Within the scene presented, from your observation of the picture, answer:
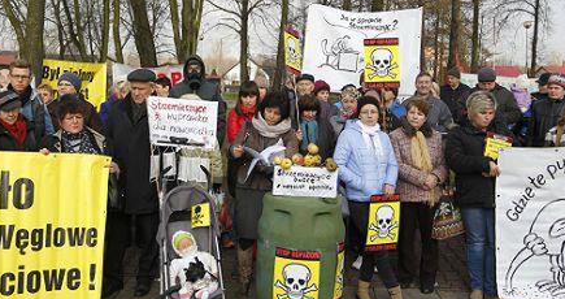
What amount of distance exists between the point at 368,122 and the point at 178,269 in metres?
2.13

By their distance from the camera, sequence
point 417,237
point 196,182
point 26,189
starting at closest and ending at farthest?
point 26,189 < point 196,182 < point 417,237

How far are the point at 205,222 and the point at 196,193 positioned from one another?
27 centimetres

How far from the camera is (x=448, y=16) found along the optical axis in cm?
3283

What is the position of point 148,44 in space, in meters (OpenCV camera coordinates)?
(-3.32, -2.59, 13.39)

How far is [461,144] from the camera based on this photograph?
5178mm

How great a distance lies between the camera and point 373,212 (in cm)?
475

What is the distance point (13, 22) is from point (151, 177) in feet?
50.4

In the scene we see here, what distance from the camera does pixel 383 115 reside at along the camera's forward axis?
18.3ft

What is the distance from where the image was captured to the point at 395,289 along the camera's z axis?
498 cm

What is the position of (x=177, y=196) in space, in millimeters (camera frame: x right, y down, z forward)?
(-860, 388, 4394)

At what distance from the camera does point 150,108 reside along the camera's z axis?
4.51 m

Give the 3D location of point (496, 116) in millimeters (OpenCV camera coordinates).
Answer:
(2066, -317, 5415)

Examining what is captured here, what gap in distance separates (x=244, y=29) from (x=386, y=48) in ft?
81.4

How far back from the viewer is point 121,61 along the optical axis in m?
21.6

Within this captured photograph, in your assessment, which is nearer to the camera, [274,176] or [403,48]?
[274,176]

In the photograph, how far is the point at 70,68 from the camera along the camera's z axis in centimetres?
1098

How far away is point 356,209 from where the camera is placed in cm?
494

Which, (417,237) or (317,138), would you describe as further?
(417,237)

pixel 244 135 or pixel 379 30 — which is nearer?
pixel 244 135

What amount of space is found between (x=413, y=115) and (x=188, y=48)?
18.6 meters

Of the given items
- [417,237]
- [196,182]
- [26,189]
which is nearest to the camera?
[26,189]

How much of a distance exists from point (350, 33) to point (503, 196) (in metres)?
3.41
